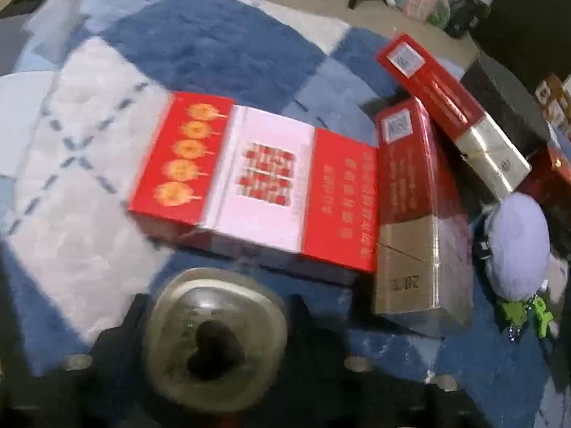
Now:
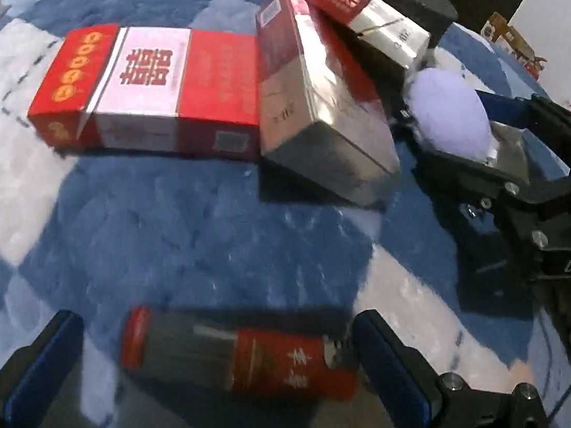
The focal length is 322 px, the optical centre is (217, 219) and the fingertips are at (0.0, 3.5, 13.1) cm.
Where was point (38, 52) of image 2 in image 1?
[124, 92]
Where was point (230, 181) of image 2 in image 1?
[325, 308]
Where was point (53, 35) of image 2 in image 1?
[142, 72]
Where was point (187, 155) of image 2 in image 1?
[289, 273]
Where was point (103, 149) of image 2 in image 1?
[203, 251]
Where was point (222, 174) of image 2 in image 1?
[319, 298]
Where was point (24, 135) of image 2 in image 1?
[109, 204]
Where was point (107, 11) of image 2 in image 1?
[204, 55]
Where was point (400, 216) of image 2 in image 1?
[453, 343]
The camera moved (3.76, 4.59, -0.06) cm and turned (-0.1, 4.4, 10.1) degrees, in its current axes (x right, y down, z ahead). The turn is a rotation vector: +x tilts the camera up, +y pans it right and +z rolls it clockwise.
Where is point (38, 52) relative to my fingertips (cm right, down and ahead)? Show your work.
Match in image 1: (124, 92)
Lens distortion: too large to triangulate
Depth by eye ≈ 15.6 cm
Right of the camera ≈ -11.1 cm
Down from the camera ≈ -10.3 cm
From the fingertips = (right, down, depth) − fingertips = (-11.1, -10.3, 15.6) − (0.0, 3.5, 13.1) = (-11.1, -13.8, 2.5) cm
Between the fingers? no
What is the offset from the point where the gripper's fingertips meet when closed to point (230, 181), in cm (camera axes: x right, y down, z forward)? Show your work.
Match in image 1: (325, 308)
Lens distortion: small
Corrected for the turn = (325, 308) rotated by (0.1, -4.4, -10.1) degrees = (312, 288)
Shift in y = 288 − 181 = 107 px
Pixels from centre = 288 − 219 = 69 px
Depth = (focal length × move down − pixels from centre × move ahead) ÷ shift = (322 × 4.59 − 69 × (-0.06)) ÷ 107 = (1477.98 − (-4.14)) ÷ 107 = 1482.12 ÷ 107 = 13.9 cm
Right of the camera = (x − centre x) × depth ÷ focal length = (230 − 217) × 13.9 ÷ 322 = 0.6 cm
Down from the camera = (y − centre y) × depth ÷ focal length = (181 − 219) × 13.9 ÷ 322 = -1.6 cm
From the fingertips = (right, down, depth) − fingertips = (0.6, -1.6, 13.9) − (0.0, 3.5, 13.1) = (0.6, -5.1, 0.8) cm
Between the fingers? no
